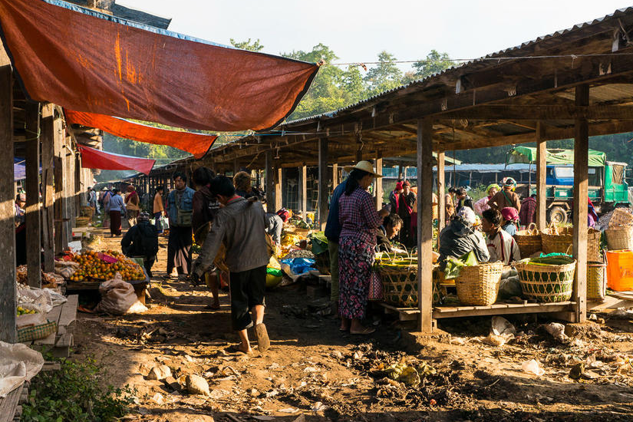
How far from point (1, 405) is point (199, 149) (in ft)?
27.2

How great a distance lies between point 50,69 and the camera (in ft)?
12.9

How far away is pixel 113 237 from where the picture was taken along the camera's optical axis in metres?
18.6

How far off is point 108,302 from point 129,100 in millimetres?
3771

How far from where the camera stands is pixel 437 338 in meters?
6.27

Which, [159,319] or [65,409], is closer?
[65,409]

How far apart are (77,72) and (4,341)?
2102mm

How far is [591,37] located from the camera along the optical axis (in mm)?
4488

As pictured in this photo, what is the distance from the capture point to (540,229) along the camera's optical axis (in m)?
9.50

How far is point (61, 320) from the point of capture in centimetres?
489

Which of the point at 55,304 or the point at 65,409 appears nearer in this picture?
the point at 65,409

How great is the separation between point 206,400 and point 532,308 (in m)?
4.22

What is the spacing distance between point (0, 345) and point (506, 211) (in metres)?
8.09

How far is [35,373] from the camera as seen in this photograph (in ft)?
11.7

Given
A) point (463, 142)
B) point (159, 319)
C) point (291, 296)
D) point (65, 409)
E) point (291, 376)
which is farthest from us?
point (463, 142)

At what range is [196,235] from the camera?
7215mm

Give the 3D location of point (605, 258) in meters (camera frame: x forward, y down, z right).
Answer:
(7.78, 0.71, 4.27)

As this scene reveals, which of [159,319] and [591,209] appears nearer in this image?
[159,319]

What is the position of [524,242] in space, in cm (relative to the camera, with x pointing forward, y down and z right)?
(861, 52, 340)

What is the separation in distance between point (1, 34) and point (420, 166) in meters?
4.58

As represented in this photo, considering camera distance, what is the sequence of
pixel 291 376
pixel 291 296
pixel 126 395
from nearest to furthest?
pixel 126 395, pixel 291 376, pixel 291 296

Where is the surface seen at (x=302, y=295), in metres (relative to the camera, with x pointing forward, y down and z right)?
(8.99, 1.45, -0.24)

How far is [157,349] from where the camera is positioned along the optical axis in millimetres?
5815
